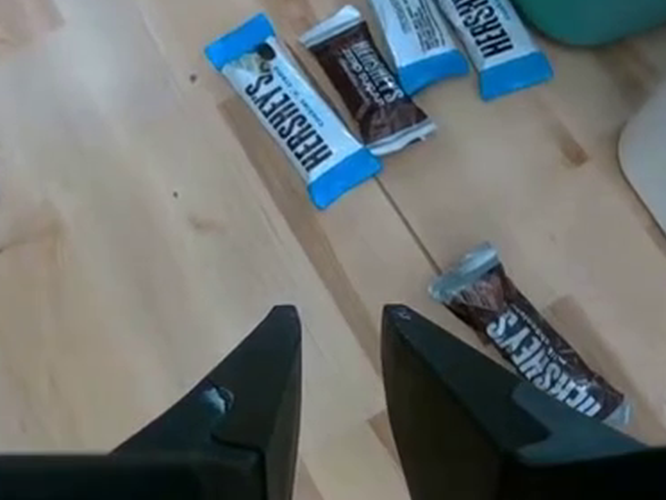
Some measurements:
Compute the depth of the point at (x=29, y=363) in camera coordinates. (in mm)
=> ~241 mm
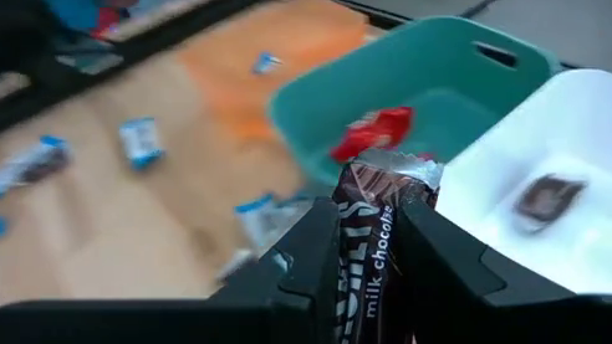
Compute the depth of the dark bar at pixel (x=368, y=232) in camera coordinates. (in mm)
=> ~98 mm
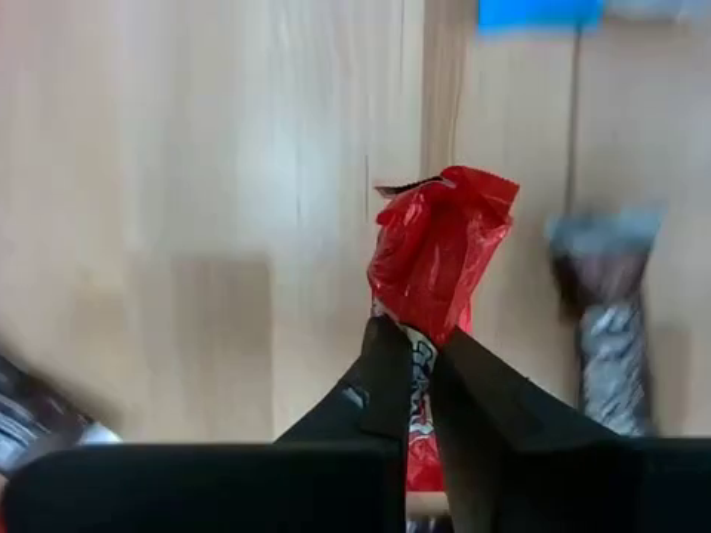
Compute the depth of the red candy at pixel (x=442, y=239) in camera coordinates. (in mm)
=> ~96 mm
